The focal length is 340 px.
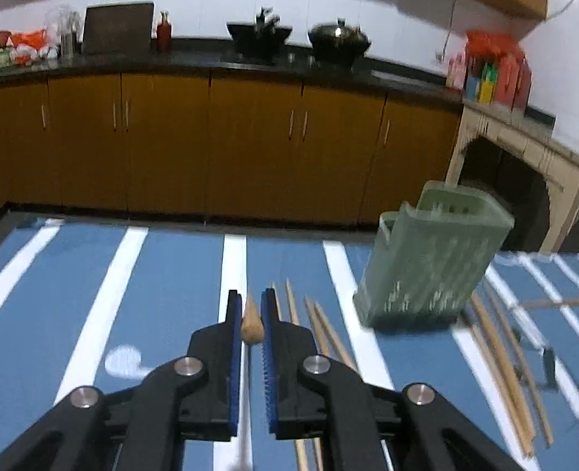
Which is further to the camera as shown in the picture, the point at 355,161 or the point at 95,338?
the point at 355,161

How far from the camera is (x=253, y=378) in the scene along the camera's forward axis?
0.272m

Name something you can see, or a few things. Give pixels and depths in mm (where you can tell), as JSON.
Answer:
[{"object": "green utensil holder", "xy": [428, 266], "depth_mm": 301}, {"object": "striped tablecloth", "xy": [170, 299], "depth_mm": 330}, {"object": "single chopstick", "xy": [253, 327]}]

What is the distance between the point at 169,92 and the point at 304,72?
56.4 centimetres

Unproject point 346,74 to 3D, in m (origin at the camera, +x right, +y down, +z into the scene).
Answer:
(0.266, -0.706, 1.363)

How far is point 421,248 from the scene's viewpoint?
285mm

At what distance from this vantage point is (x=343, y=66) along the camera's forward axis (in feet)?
4.913

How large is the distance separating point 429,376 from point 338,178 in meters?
1.320

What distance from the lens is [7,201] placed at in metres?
1.361

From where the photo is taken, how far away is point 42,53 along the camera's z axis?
1.334 m

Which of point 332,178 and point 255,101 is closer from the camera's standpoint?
point 255,101

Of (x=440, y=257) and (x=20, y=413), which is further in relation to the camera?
(x=440, y=257)

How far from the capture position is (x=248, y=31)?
129.4 centimetres

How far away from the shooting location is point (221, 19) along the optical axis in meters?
1.538

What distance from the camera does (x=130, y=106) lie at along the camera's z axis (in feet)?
4.015

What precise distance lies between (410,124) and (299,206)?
660mm

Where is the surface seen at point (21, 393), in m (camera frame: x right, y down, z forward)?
(-0.217, 0.138, 0.191)

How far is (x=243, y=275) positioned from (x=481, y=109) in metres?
1.354
